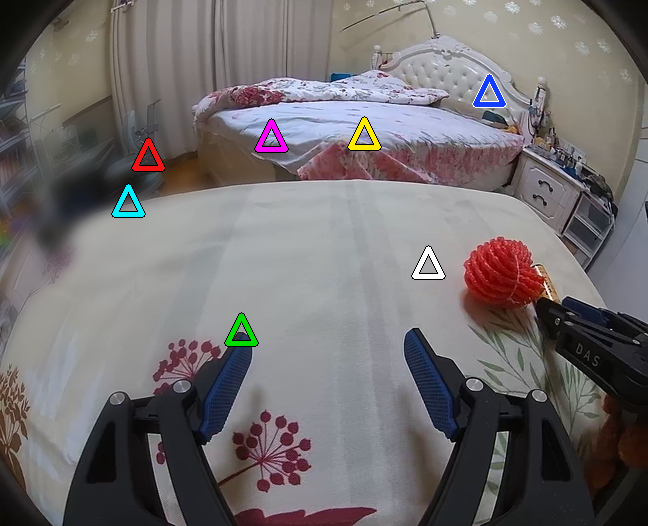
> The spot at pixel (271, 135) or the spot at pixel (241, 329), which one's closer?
Looks like the spot at pixel (241, 329).
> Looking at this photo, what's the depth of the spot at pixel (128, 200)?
I'd estimate 142.3 centimetres.
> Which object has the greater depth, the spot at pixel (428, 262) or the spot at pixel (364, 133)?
The spot at pixel (364, 133) is the more distant one.
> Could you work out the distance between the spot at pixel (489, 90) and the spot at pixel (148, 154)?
The distance is about 284.4 centimetres.
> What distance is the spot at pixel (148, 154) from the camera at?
Roughly 143.9 centimetres.
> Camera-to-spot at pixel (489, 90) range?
The camera is 131.6 centimetres from the spot at pixel (489, 90).
